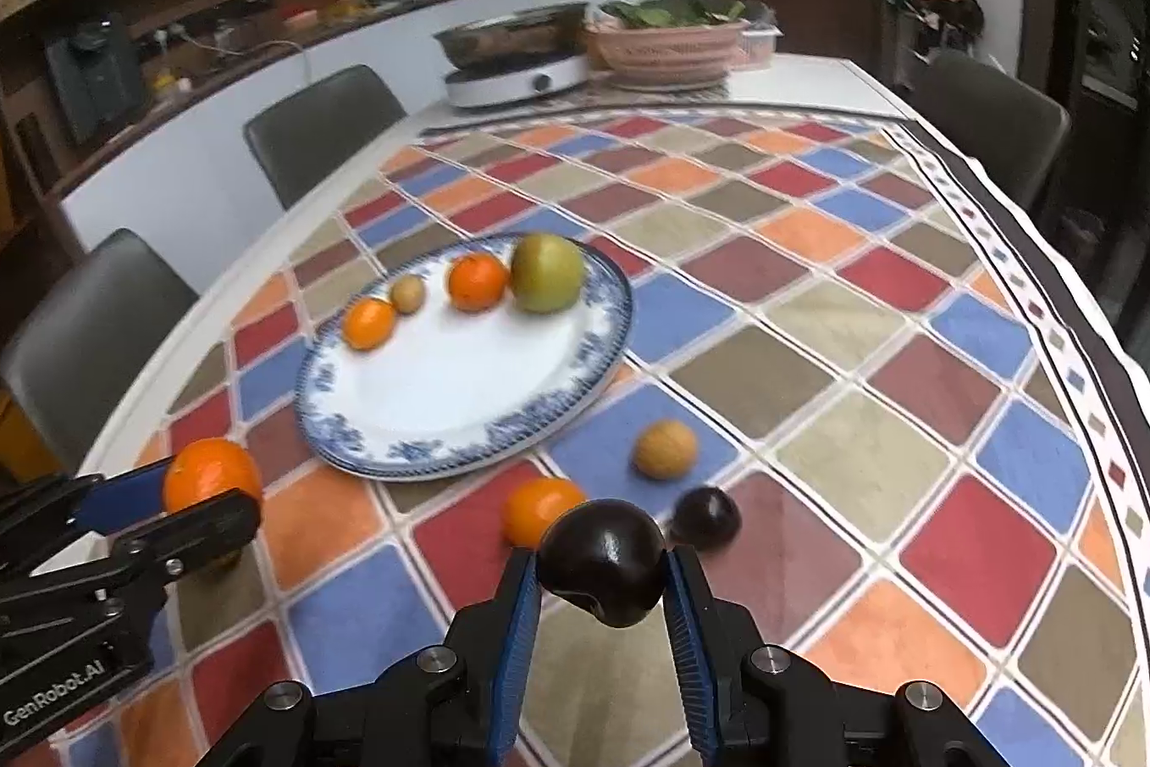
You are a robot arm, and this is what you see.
Input: Does a 9cm opening suffice to grasp the green fruit at (544, 271) across its width? Answer yes or no.
Output: yes
Input: I'm about to grab the small tan fruit at (666, 447). How wide is it? Answer in centimetres.
Output: 2.7cm
Input: How far does the small tan fruit at (666, 447) lie from the point of view of this shot? Answer in centimetres.
Output: 21.8cm
